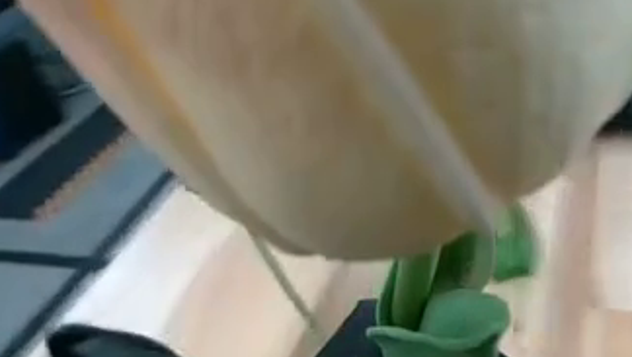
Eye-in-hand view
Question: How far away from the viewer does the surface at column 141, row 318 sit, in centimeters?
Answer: 44.6 cm, roughly.

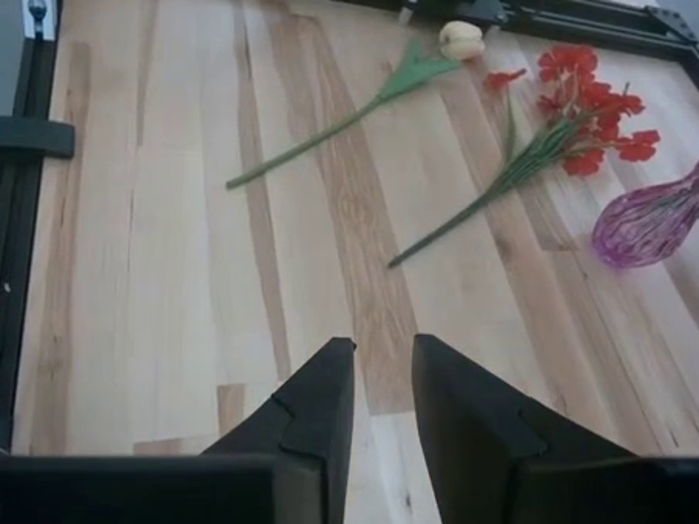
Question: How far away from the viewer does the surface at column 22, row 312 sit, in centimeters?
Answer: 26.2 cm, roughly.

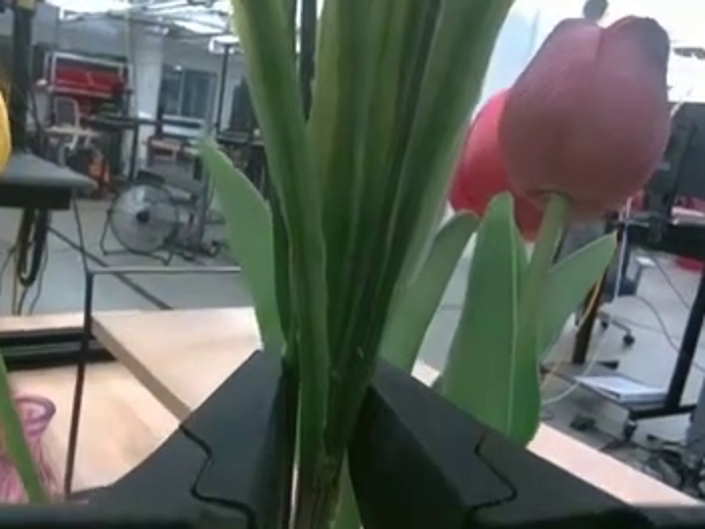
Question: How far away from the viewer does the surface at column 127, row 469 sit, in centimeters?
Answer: 52.2 cm, roughly.

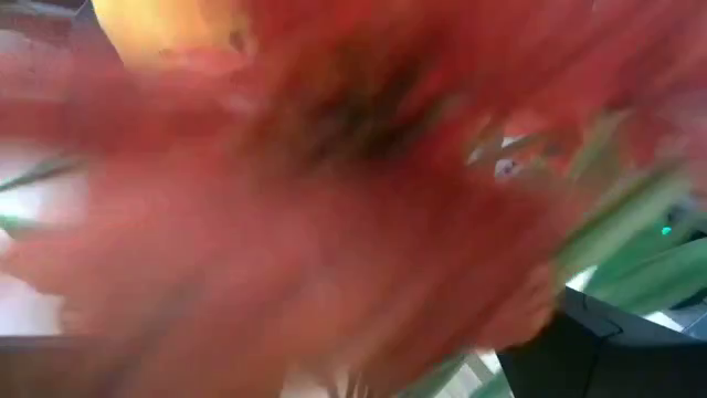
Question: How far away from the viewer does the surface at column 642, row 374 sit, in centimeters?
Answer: 5.1 cm, roughly.

